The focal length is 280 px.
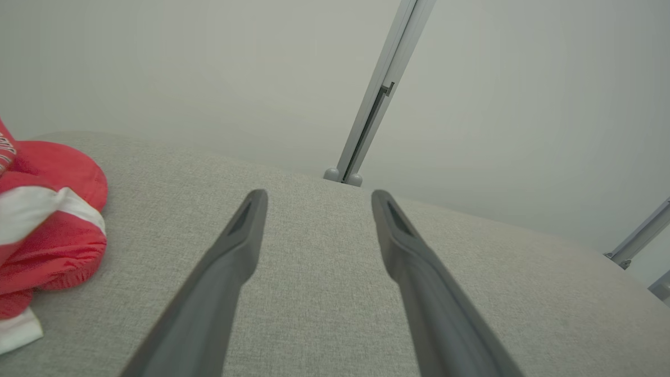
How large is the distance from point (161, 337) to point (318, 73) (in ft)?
2.144

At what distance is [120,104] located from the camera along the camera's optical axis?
0.645m

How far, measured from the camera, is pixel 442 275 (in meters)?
0.070

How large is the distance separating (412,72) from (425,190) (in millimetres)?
351

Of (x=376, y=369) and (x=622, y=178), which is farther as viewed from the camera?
(x=622, y=178)

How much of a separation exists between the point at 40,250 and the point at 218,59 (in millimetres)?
559

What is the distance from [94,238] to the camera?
197 millimetres

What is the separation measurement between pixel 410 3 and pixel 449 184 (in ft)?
1.630

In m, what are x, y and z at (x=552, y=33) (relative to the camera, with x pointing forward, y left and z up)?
(0.613, -0.506, 0.361)

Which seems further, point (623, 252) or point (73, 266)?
point (623, 252)

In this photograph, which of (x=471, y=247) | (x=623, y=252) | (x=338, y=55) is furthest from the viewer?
(x=623, y=252)

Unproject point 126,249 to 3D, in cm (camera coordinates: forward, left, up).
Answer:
(22.6, 17.6, -5.2)

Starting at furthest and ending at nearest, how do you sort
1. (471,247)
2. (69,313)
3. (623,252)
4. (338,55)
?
(623,252) > (338,55) > (471,247) > (69,313)

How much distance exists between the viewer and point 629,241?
0.973 m

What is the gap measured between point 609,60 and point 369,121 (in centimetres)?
61.2

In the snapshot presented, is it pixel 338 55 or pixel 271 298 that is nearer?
pixel 271 298

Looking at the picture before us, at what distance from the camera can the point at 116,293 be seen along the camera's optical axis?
196 millimetres

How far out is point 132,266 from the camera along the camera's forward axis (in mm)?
217

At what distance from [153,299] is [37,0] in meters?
0.763

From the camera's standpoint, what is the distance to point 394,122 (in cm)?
71.7

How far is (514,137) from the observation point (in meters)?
0.755

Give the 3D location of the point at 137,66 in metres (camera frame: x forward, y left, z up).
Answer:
(0.601, 0.456, 0.283)

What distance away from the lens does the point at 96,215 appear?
8.21 inches
